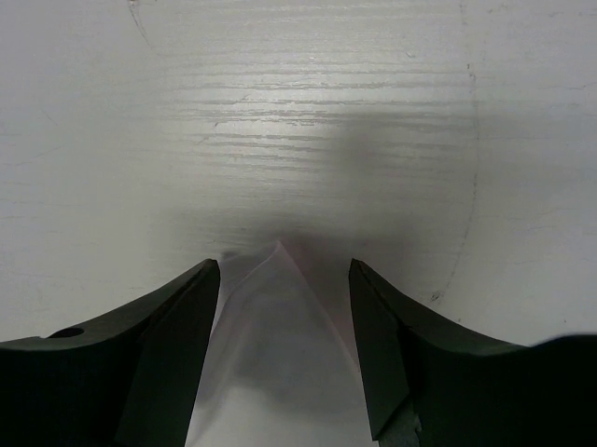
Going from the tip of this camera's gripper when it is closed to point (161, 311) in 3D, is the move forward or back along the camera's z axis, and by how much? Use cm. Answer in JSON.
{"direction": "back", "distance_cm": 5.8}

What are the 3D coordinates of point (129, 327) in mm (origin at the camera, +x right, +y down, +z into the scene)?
(-37, 21, 79)

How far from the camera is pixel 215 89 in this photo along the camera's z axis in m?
0.139

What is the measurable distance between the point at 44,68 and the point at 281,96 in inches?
3.81

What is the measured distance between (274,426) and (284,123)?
13.7 centimetres

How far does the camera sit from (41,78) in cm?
14.6

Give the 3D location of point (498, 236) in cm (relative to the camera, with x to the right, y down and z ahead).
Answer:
(7.7, 0.3, 13.9)

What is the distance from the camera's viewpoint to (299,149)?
14.1 cm

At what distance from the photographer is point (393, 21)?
0.415 ft

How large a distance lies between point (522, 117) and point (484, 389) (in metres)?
0.115

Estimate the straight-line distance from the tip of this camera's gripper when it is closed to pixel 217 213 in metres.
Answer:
0.035

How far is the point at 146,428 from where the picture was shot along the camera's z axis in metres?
0.080

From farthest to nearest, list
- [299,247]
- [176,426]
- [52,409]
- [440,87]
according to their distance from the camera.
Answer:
[299,247]
[440,87]
[176,426]
[52,409]

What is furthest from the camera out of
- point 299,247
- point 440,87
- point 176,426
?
point 299,247

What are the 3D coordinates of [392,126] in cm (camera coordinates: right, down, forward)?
(3.5, -3.8, 13.5)

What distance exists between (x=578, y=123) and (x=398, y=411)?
0.391 feet

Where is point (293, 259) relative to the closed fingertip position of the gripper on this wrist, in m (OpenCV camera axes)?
(0.004, -0.004, 0.002)

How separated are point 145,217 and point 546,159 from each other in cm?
15.8

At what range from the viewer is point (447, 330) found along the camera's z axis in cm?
8.0

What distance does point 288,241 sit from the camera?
0.150m

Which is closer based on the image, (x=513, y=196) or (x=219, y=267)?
(x=513, y=196)

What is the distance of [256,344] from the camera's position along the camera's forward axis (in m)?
0.162

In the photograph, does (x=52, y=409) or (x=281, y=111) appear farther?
(x=281, y=111)

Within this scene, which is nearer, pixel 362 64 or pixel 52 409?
pixel 52 409

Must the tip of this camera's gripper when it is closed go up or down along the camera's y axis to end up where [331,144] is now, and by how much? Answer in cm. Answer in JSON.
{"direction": "up", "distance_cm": 4.9}

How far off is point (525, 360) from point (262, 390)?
0.479 ft

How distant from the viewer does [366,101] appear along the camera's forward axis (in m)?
0.134
